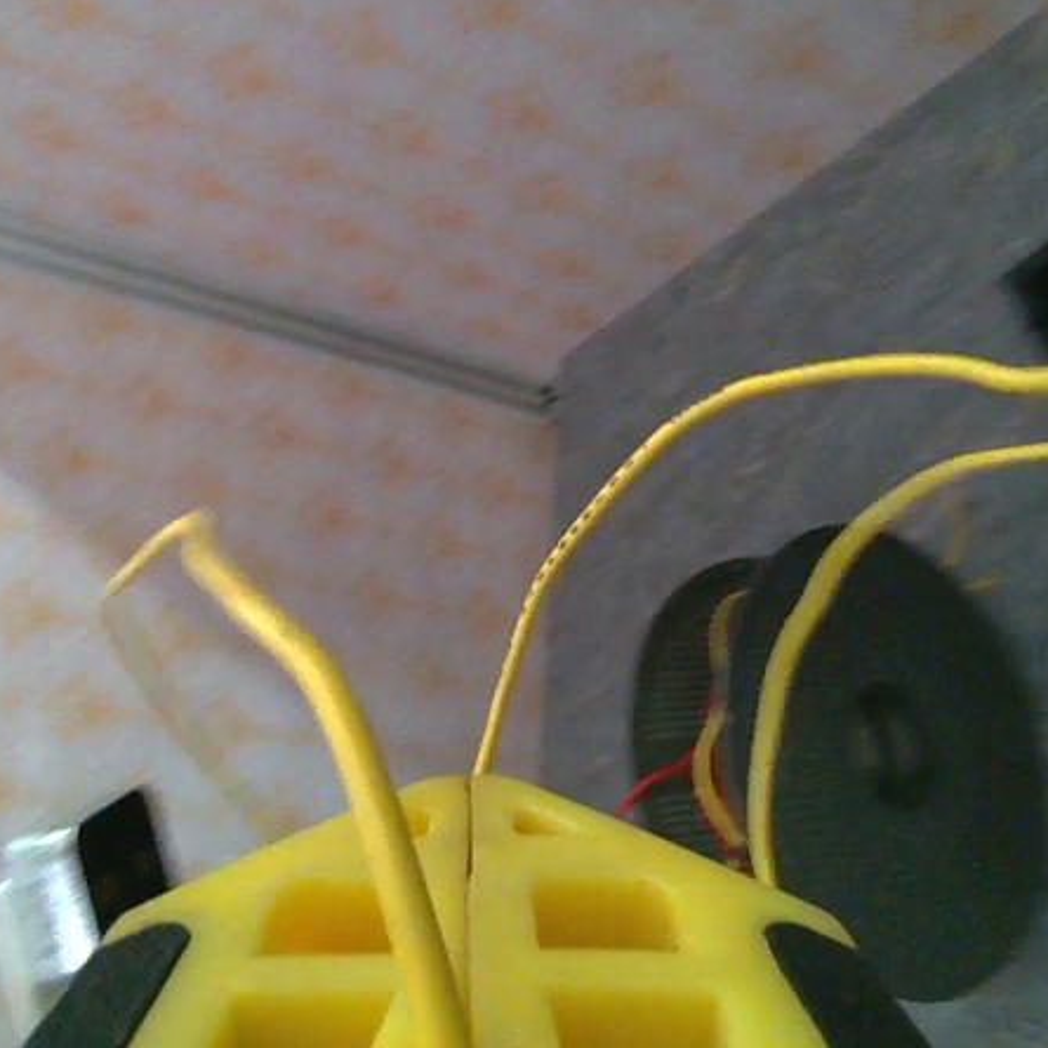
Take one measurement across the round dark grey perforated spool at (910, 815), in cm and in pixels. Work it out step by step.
True size ≈ 19.3 cm
Endpoints: (910, 547), (910, 997)
Apparent size = 997 - 547 = 450 px
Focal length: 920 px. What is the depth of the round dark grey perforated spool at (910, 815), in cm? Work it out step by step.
Depth = focal length × true size / apparent size = 920 × 19.3 / 450 = 39.5 cm
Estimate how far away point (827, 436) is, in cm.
61.6
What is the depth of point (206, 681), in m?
0.818
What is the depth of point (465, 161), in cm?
72.2
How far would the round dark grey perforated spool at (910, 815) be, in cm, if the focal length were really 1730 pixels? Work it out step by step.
Depth = focal length × true size / apparent size = 1730 × 19.3 / 450 = 74.2 cm
